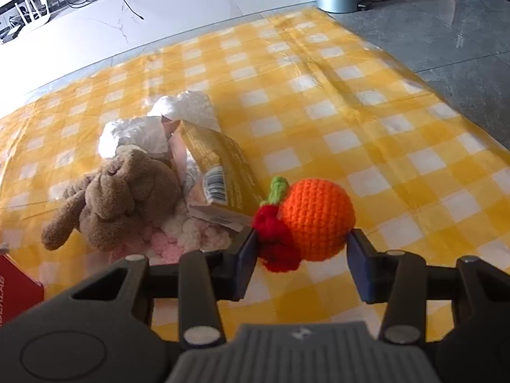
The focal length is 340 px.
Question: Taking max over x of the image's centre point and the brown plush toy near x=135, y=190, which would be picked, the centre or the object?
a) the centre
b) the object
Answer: a

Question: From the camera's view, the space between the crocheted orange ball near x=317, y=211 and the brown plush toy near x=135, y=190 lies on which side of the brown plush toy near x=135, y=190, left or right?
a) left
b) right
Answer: b

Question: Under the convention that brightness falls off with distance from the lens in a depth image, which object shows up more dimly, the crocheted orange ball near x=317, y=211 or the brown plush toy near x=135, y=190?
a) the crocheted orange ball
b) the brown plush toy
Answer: b

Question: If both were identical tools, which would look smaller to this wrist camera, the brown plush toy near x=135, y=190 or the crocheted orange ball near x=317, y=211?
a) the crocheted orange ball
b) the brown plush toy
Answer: b

